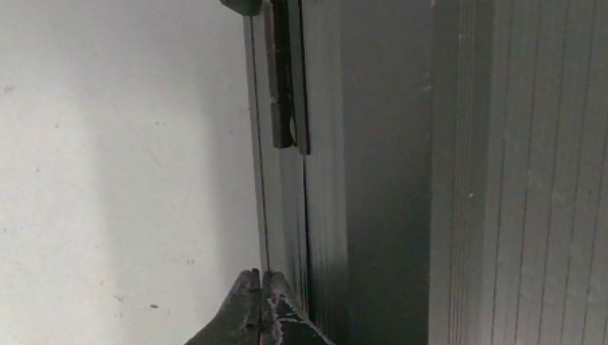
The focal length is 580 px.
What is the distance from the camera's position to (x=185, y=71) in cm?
17.4

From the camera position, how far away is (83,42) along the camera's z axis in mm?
165

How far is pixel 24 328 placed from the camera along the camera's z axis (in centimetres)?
17.7

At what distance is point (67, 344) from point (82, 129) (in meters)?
0.071

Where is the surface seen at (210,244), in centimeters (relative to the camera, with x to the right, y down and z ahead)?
(-3.1, 2.4, 18.8)

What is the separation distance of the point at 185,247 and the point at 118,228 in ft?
0.073

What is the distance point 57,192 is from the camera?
0.171m

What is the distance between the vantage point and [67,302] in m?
0.179

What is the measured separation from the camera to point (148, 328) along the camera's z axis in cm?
18.9

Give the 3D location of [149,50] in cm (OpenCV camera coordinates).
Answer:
(-4.6, -3.6, 17.0)

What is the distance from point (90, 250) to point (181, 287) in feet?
0.106

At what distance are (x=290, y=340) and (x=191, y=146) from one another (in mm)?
98

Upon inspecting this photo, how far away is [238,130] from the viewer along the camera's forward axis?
183mm

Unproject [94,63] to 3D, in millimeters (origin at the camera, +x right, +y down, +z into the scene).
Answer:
(-61, -31, 167)

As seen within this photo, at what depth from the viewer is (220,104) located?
0.179m

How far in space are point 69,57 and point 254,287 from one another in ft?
0.291

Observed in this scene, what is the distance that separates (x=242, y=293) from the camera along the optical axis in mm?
124

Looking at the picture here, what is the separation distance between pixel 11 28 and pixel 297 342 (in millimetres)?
123
